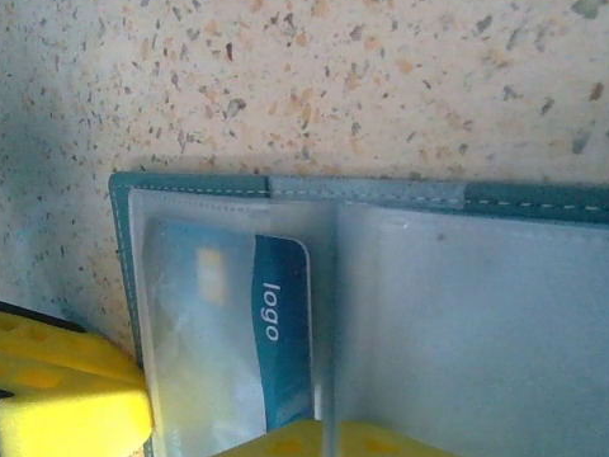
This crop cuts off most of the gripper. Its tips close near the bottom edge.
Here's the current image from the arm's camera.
Q1. Please report the distance between the fingertips and the blue card seen at (x=277, y=333).
A) 2.5 centimetres
B) 0.3 centimetres
C) 1.2 centimetres
D) 0.5 centimetres
A1. A)

